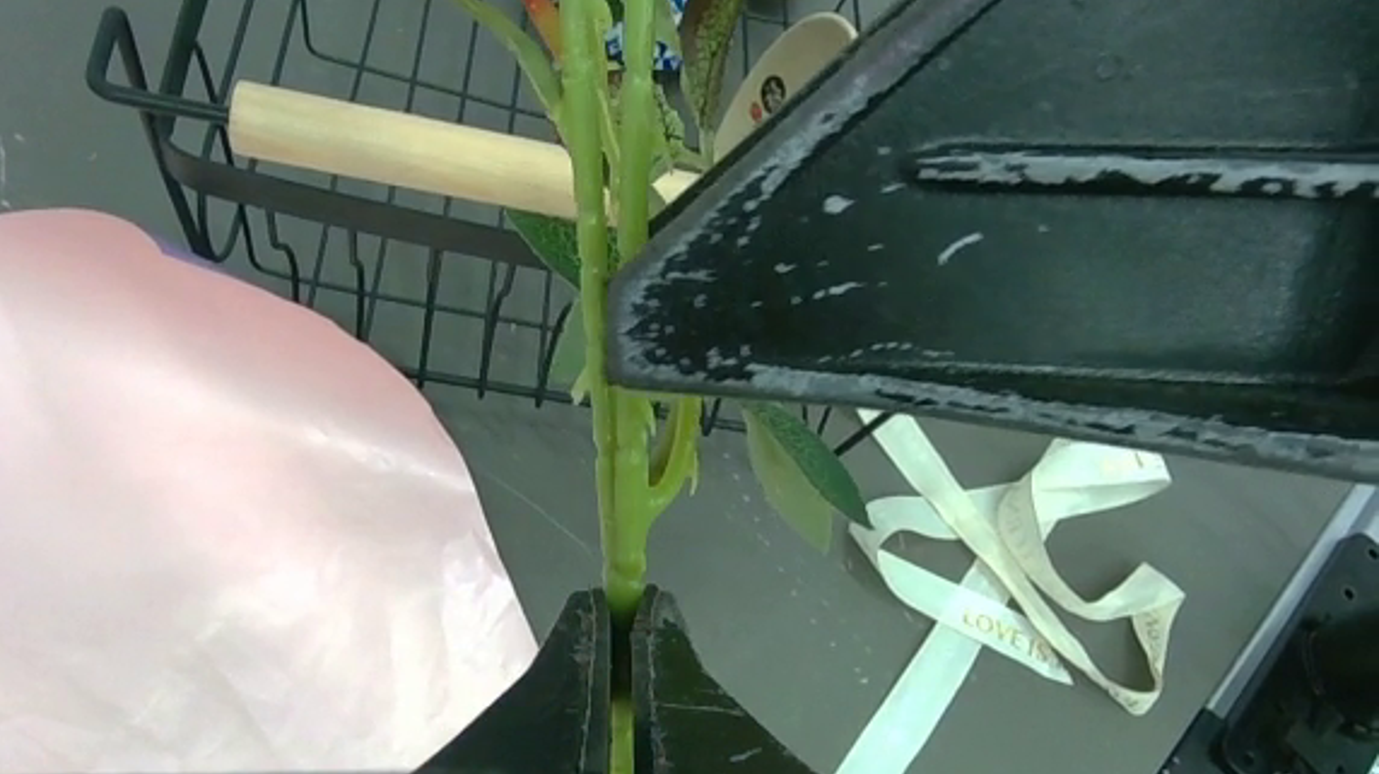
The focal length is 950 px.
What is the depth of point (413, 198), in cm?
46.9
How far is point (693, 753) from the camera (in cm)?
8.4
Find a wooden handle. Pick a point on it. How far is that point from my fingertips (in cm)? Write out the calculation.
Where the fingertips would meet: pixel (625, 617), depth ≈ 14.9 cm
Wooden handle: pixel (283, 126), depth ≈ 23.8 cm
Forward = object depth - fingertip depth = 23.8 - 14.9 = 8.9 cm
Right of the fingertips ≈ -8.6 cm
Down from the fingertips ≈ -11.3 cm
Straight-line distance = √(forward² + right² + down²) = √(8.9² + (-8.6)² + (-11.3)²) = 16.8 cm
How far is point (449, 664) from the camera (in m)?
0.392
